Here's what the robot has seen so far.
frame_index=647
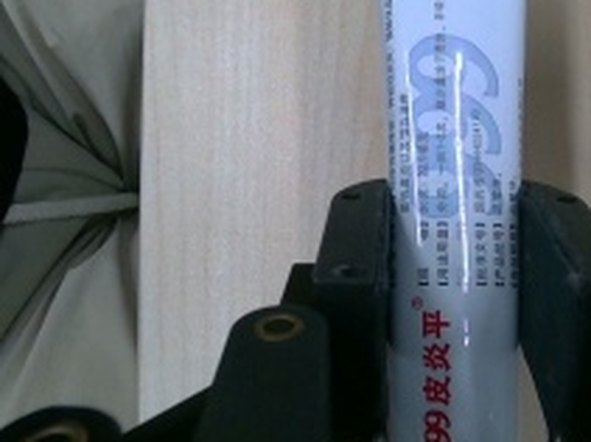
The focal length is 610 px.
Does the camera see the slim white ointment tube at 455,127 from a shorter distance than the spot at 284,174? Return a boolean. true
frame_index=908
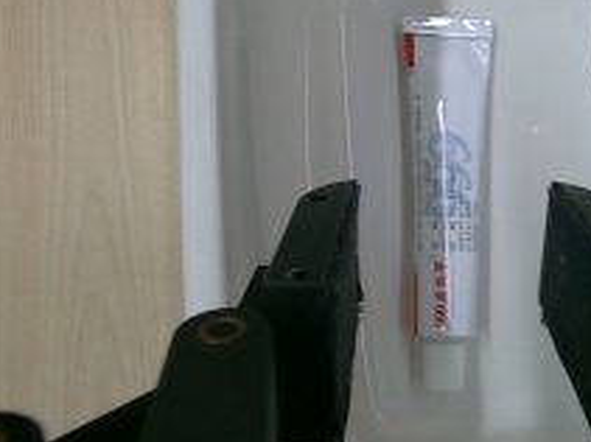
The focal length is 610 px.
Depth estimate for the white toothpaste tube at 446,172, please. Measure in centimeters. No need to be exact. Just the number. 21
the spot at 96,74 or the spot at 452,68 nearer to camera spot at 452,68
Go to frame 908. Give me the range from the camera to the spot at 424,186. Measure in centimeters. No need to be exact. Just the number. 22
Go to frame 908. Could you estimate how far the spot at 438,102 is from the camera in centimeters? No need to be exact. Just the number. 22
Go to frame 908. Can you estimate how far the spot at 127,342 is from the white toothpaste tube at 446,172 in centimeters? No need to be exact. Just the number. 14
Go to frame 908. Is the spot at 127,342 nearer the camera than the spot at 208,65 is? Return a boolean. false
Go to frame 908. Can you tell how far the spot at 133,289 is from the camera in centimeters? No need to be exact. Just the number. 25
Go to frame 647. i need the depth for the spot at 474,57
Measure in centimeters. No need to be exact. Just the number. 9
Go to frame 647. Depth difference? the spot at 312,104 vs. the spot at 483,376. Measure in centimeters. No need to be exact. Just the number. 8
